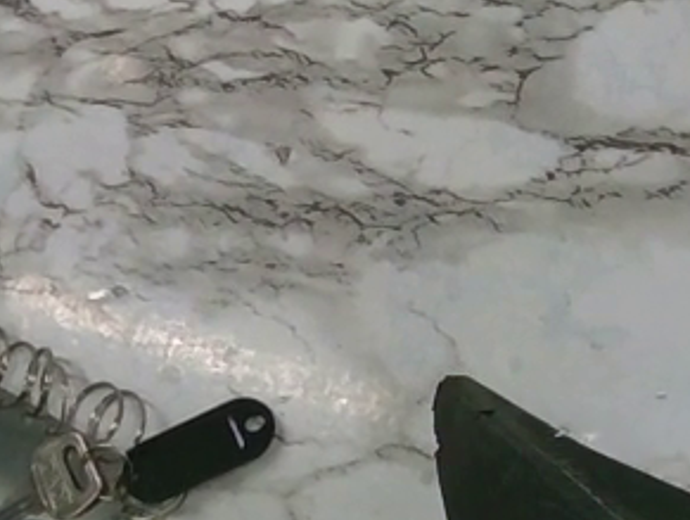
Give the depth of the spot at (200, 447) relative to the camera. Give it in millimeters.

273mm

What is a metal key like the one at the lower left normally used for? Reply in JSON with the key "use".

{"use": "opening and closing locks"}

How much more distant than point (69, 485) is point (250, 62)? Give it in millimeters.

45mm

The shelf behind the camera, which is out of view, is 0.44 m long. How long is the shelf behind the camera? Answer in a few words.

0.44 m

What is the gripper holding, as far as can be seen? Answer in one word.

Nothing

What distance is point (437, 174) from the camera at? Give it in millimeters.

297mm

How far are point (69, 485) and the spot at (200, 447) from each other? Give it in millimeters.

43mm

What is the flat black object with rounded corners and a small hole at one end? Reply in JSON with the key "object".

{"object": "key tag"}

